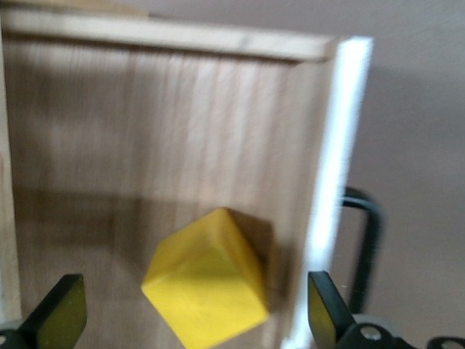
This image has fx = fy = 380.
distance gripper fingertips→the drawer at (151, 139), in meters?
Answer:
0.077
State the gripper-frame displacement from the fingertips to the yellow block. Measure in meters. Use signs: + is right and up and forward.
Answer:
[+0.005, -0.005, +0.006]
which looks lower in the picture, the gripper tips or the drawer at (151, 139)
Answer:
the gripper tips
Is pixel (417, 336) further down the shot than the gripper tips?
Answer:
yes
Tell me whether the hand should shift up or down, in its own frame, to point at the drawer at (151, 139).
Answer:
up
